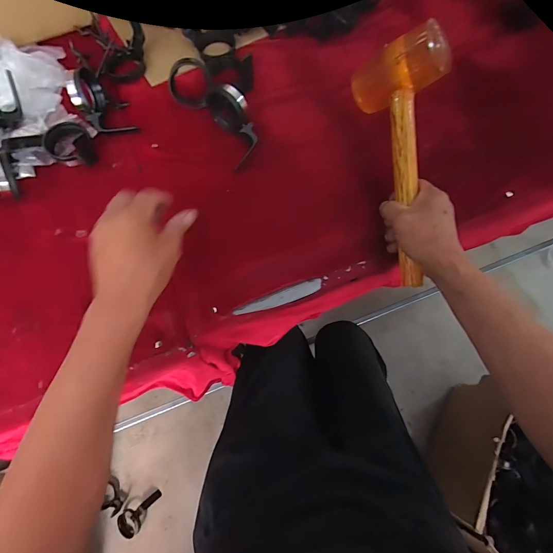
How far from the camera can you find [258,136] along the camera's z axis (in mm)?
516

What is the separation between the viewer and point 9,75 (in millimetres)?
529

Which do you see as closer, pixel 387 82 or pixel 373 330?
pixel 387 82

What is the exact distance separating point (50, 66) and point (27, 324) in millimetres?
455

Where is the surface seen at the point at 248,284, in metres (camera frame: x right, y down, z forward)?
(-0.040, 0.012, 0.457)

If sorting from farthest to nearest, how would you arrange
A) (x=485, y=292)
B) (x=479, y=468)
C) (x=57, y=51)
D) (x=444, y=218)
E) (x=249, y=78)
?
(x=479, y=468) > (x=57, y=51) > (x=249, y=78) > (x=444, y=218) > (x=485, y=292)

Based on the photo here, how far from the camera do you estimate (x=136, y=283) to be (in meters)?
0.332

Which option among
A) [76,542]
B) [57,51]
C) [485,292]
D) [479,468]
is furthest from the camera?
[479,468]

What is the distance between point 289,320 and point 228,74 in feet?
1.420

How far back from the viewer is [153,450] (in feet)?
3.268

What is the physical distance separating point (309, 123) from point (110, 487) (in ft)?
3.615

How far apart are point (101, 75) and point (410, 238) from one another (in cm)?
60.9

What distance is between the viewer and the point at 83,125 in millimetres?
542

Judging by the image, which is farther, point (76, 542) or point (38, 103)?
point (38, 103)

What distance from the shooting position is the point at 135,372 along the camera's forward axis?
42.0 cm

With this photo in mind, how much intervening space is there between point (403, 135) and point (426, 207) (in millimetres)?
104

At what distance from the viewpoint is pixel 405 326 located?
3.737 feet

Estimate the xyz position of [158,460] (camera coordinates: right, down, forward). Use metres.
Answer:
(-0.365, 0.569, 0.988)

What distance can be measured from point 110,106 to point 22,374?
0.456m

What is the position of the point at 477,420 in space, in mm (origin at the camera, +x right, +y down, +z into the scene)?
(443, 318, 704)

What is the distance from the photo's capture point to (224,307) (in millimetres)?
444

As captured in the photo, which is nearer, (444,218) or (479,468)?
(444,218)

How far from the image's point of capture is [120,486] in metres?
0.957
